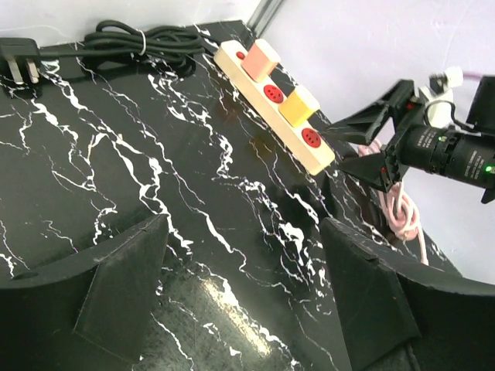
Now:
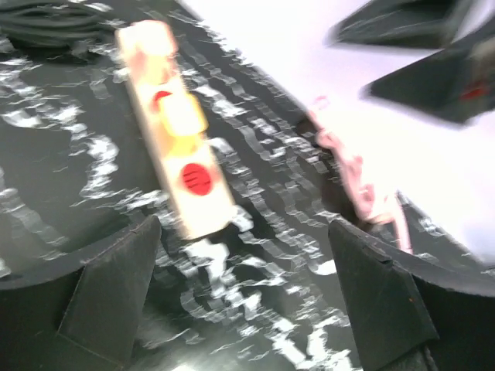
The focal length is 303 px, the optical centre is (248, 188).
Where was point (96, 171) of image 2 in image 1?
[225, 159]
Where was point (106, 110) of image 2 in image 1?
[229, 119]
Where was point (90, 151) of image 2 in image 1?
[220, 144]
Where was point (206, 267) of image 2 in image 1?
[293, 241]
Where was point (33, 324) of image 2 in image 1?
on the gripper
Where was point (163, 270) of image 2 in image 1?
[268, 237]
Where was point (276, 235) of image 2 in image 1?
hidden
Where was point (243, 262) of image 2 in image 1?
[316, 244]
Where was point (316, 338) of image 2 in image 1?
hidden
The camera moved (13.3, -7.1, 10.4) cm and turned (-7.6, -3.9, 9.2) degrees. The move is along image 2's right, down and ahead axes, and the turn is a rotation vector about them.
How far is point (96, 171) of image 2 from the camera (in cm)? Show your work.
Match in image 1: (225, 159)
Lens distortion: small
Without the rotation = (225, 159) rotated by (7.6, 3.9, -9.2) degrees = (238, 121)
Shift in x = 238 - 96 = 142 px
Pixels from centre = 238 - 248 = -10 px
Depth = (focal length * move right - pixels from centre * move ahead) / shift = (303 * 13.3 - (-10) * 10.4) / 142 = (4029.9 - (-104)) / 142 = 4133.9 / 142 = 29.1 cm
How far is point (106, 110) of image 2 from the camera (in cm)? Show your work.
Match in image 1: (229, 119)
Lens distortion: small
Without the rotation = (229, 119) rotated by (7.6, 3.9, -9.2) degrees = (235, 78)
Shift in x = 235 - 106 = 129 px
Pixels from centre = 235 - 248 = -13 px
Depth = (focal length * move right - pixels from centre * move ahead) / shift = (303 * 13.3 - (-13) * 10.4) / 129 = (4029.9 - (-135.2)) / 129 = 4165.1 / 129 = 32.3 cm
